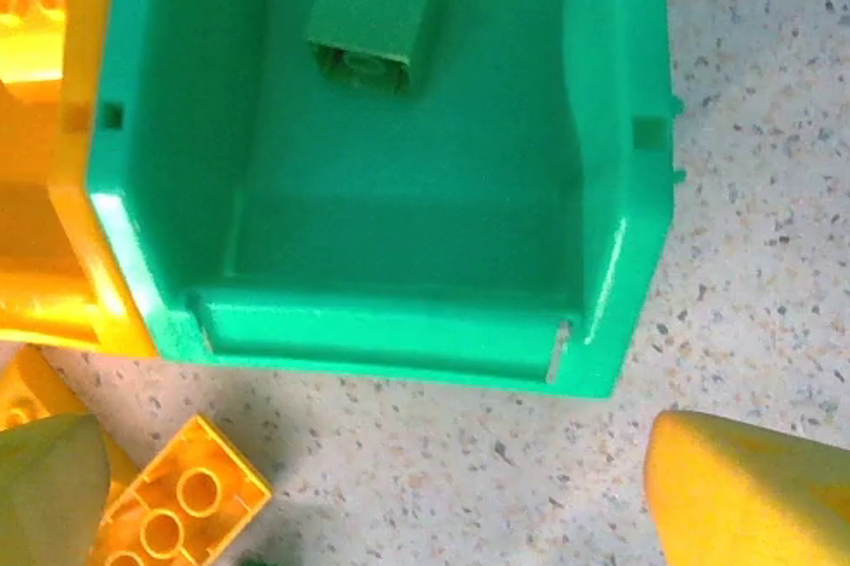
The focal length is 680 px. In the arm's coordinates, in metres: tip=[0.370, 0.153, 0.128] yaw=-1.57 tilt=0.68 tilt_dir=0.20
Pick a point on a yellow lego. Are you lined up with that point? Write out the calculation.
Yellow lego: pixel (198, 494)
Going straight down, the gripper lands at: (436, 388)
Offset right in the image ≈ -0.067 m
Offset up in the image ≈ -0.029 m
Image right, in the arm's axes = (cos(yaw), sin(yaw)) = (cos(-1.57), sin(-1.57)) = (0.001, -1.000)
Image up, in the arm's axes = (-sin(yaw), cos(yaw)) = (1.000, 0.001)
Move = offset right × image right + offset up × image up = -0.067 × (0.001, -1.000) + (-0.029) × (1.000, 0.001) = (-0.029, 0.067) m
Goal = tip + move = (0.370, 0.153) + (-0.029, 0.067) = (0.341, 0.220) m
Distance to move = √((-0.029)² + 0.067²) = 0.073 m
Lined up (within 0.02 m)? 0.073 ≥ 0.02, so no
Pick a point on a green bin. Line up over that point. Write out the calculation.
Green bin: pixel (444, 212)
Going straight down, the gripper lands at: (436, 388)
Offset right in the image ≈ 0.005 m
Offset up in the image ≈ 0.053 m
Image right, in the arm's axes = (cos(yaw), sin(yaw)) = (cos(-1.57), sin(-1.57)) = (0.001, -1.000)
Image up, in the arm's axes = (-sin(yaw), cos(yaw)) = (1.000, 0.001)
Move = offset right × image right + offset up × image up = 0.005 × (0.001, -1.000) + 0.053 × (1.000, 0.001) = (0.053, -0.005) m
Goal = tip + move = (0.370, 0.153) + (0.053, -0.005) = (0.423, 0.148) m
Distance to move = √(0.053² + (-0.005)²) = 0.053 m
Lined up before moving (within 0.02 m)? 0.053 ≥ 0.02, so no
